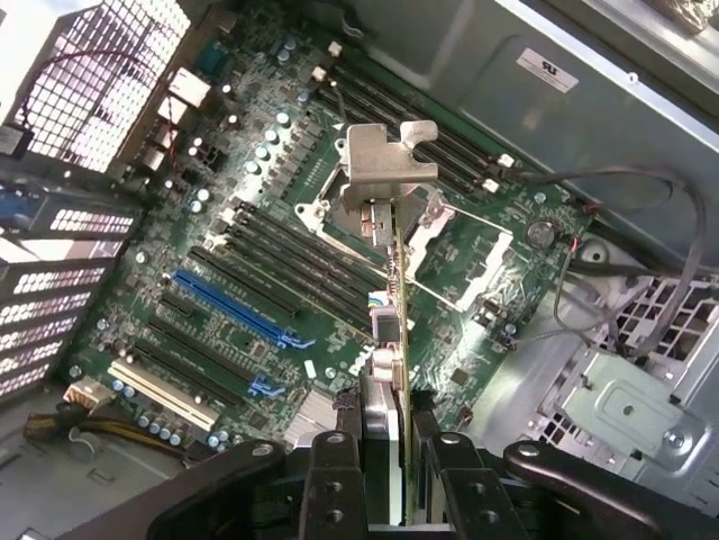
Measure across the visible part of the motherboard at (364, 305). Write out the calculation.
True size ≈ 29.4 cm
Edge pixels: (150, 177), (488, 380)
Size in pixels = sqrt((488 - 150)^2 + (380 - 177)^2) = 394 px
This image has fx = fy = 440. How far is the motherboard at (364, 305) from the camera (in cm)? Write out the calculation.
Distance = focal length * true size / size in pixels = 440 * 29.4 / 394 = 32.8 cm
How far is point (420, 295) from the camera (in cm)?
33.3
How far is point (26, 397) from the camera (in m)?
0.301
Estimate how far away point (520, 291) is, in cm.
33.4
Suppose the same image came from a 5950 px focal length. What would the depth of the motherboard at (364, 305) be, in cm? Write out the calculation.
Distance = focal length * true size / size in pixels = 5950 * 29.4 / 394 = 444.0 cm
